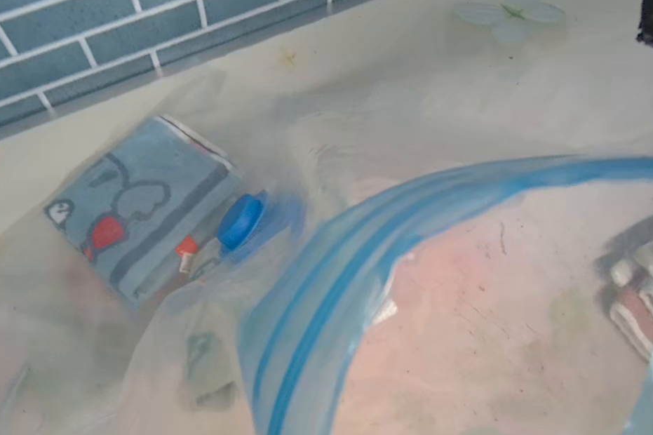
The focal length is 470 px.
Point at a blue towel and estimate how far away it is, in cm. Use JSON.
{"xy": [130, 208], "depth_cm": 42.2}
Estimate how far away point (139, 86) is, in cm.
49.1
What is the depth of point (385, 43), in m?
0.502
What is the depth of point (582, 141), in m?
0.430
